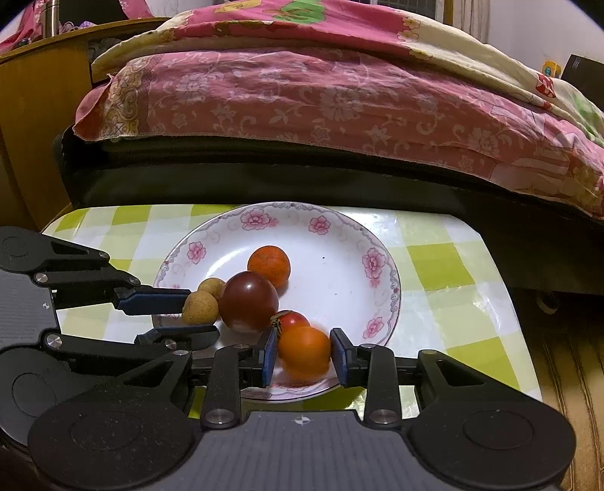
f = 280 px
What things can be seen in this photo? There are black grippers, a plate with a floral rim, several small round fruits, a checkered tablecloth and a pink floral cloth draped over something dark.
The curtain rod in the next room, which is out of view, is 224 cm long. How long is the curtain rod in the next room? The curtain rod in the next room is 224 cm long.
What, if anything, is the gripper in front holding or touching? The gripper in front has its two fingers around a round orange fruit.
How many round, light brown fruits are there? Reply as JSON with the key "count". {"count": 2}
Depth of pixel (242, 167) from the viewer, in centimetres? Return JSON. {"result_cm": 27.8}
